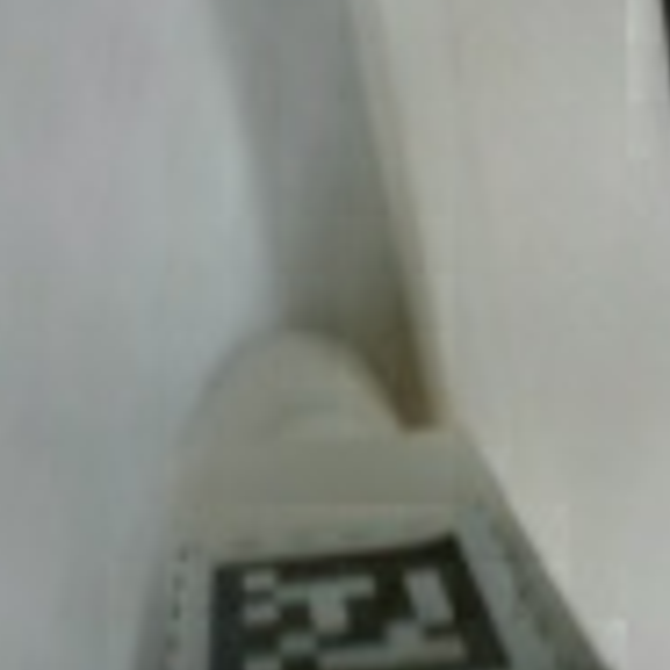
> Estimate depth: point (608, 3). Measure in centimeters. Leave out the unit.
12.0
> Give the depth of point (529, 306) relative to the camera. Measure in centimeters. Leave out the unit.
12.2
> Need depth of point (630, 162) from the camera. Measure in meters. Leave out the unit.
0.122
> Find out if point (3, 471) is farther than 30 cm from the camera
No
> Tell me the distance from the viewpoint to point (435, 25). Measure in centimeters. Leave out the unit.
11.7
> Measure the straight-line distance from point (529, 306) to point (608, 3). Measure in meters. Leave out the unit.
0.019
